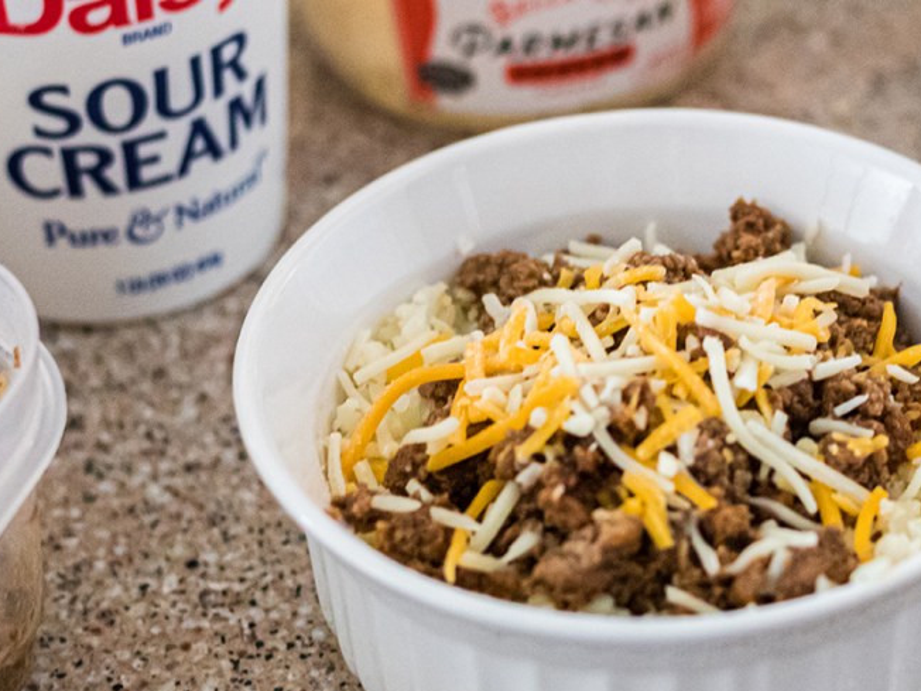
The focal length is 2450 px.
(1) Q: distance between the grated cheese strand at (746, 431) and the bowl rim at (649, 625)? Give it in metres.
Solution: approximately 0.050 m
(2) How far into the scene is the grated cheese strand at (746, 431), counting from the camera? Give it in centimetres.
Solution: approximately 42.5 cm
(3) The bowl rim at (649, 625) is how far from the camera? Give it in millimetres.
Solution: approximately 388 mm
